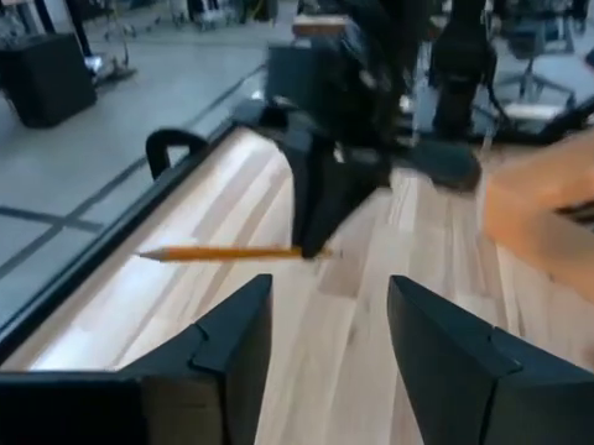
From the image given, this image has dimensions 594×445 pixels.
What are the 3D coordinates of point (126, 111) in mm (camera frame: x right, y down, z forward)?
(-1468, -955, 3465)

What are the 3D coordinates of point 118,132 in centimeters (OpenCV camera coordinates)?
(-139.1, -69.7, 312.4)

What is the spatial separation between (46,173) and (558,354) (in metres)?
2.989

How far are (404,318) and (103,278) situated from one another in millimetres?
402

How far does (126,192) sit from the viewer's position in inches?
93.55

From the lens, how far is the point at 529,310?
357 mm

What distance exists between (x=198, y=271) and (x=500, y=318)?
0.972 ft

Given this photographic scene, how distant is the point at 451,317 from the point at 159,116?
11.794 feet

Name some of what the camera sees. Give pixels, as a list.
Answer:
- pencil [227,252]

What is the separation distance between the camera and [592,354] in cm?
31.7

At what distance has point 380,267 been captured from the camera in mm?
415

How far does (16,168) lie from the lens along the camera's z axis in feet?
8.898

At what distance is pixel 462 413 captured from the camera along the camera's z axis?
68mm

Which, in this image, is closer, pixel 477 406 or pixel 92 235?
pixel 477 406

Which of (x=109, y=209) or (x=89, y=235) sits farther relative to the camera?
(x=109, y=209)

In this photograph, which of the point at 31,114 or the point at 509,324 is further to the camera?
the point at 31,114

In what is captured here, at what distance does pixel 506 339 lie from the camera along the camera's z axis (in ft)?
0.227

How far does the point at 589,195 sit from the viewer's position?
1.630 ft
